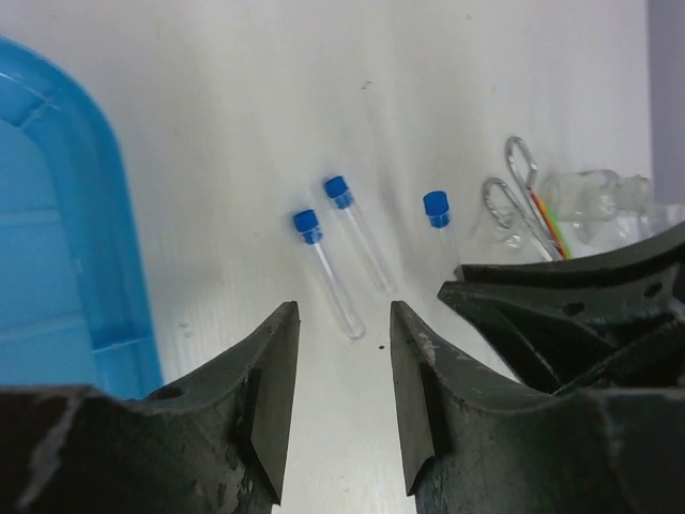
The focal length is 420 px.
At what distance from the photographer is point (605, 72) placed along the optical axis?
0.470 m

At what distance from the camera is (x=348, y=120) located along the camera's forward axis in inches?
9.93

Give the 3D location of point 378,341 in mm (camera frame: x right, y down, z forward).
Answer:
(19, 55, 273)

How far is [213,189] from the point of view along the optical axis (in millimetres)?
204

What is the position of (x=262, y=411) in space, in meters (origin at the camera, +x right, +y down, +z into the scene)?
(-0.018, 0.032, 0.085)

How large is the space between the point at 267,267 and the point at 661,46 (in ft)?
2.209

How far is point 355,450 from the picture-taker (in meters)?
0.264

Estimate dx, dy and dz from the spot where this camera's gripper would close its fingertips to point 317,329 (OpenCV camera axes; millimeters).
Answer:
(-16, 23, 94)

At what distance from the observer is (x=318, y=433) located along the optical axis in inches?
9.70

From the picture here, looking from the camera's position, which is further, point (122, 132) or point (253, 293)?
point (253, 293)

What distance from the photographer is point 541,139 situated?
15.32 inches

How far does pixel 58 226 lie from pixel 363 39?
19.8 cm

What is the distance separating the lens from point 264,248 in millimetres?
222

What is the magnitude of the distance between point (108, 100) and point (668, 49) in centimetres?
71.4

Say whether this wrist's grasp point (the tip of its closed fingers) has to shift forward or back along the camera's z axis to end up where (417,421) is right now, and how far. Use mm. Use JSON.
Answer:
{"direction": "back", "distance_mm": 59}

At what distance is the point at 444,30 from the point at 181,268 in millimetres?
250

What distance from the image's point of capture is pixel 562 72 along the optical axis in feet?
1.349

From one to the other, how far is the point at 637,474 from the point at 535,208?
0.383 m

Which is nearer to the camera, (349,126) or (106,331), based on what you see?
(106,331)

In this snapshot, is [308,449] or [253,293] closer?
[253,293]

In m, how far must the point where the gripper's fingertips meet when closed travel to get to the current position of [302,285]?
0.090

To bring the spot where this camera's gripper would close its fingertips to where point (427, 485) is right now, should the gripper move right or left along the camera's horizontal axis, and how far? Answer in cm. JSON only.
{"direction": "right", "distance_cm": 1.8}

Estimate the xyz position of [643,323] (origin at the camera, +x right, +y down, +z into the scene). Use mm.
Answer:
(108, 25, 152)

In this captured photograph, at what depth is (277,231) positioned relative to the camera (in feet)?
0.741

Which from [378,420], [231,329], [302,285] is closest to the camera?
[231,329]

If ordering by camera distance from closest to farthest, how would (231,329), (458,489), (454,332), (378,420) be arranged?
(458,489), (231,329), (378,420), (454,332)
